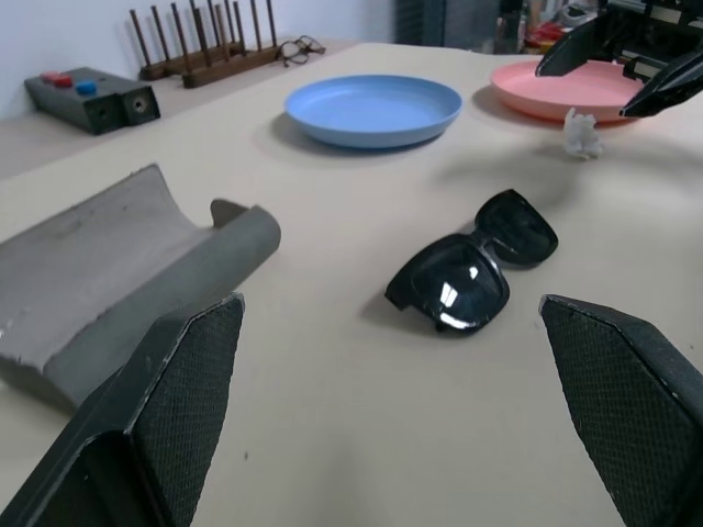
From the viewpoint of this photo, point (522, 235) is 27 centimeters away.
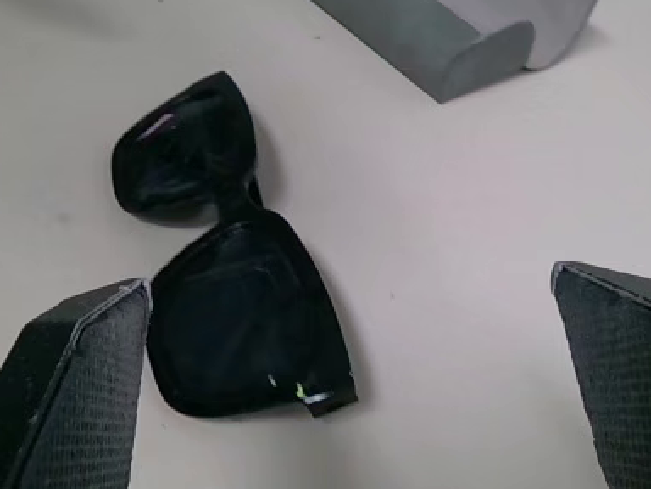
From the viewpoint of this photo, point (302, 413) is 20 centimeters away.
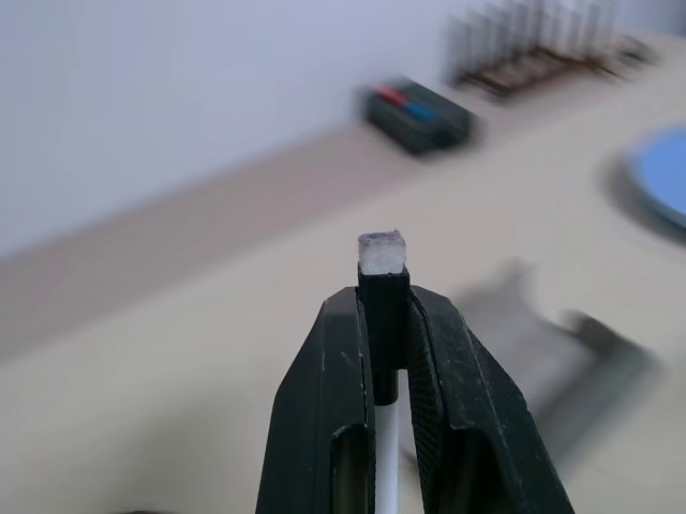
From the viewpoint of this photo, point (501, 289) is 34 centimeters away.
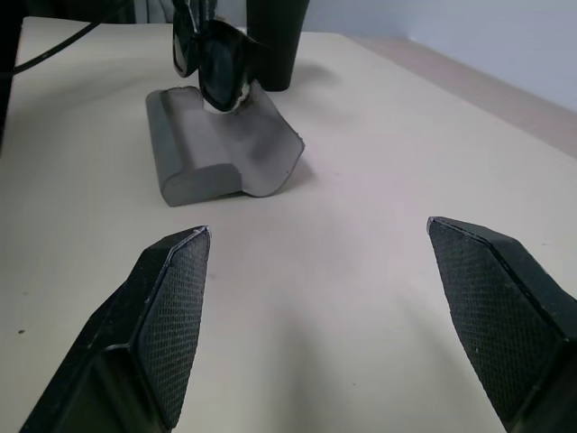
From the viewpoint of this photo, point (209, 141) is 28 centimeters away.
